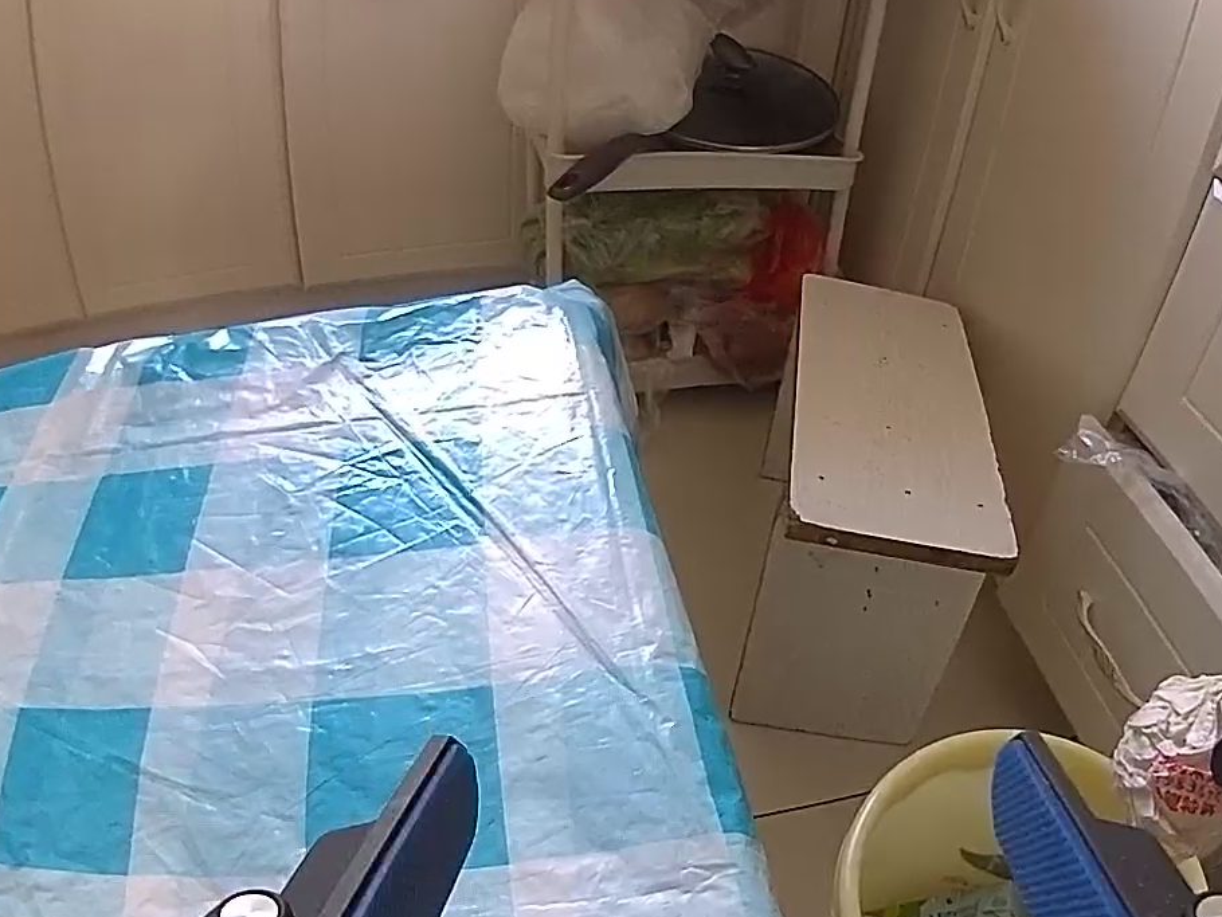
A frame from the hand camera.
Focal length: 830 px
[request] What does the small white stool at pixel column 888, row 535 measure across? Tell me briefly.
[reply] I'd estimate 7 in.
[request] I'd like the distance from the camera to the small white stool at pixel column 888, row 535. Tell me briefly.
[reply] It's about 22 in away.
